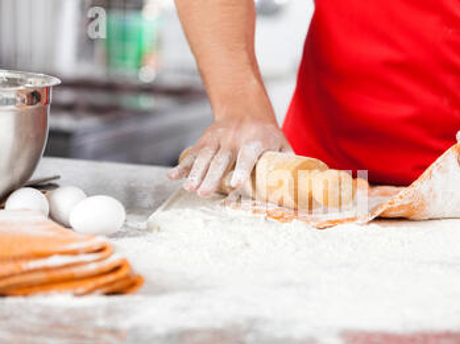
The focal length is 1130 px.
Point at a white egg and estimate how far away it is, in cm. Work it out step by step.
Position in the image: (98, 215)
Opposite edges: (70, 219), (124, 212)
Size in the image = √((124 − 70)² + (219 − 212)²) = 54 px
Physical size ≈ 5.8 cm
Depth = focal length × physical size ÷ size in the image = 1130 × 5.8 ÷ 54 = 121.4 cm
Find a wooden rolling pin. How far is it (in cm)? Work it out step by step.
Position in the image: (294, 182)
Opposite edges: (179, 161), (363, 183)
Size in the image = √((363 − 179)² + (183 − 161)²) = 185 px
Physical size ≈ 21.6 cm
Depth = focal length × physical size ÷ size in the image = 1130 × 21.6 ÷ 185 = 131.9 cm
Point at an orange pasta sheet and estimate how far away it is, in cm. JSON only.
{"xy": [418, 199], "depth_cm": 129.6}
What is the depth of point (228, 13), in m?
1.55
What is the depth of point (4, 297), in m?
1.05
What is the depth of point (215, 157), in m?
1.38
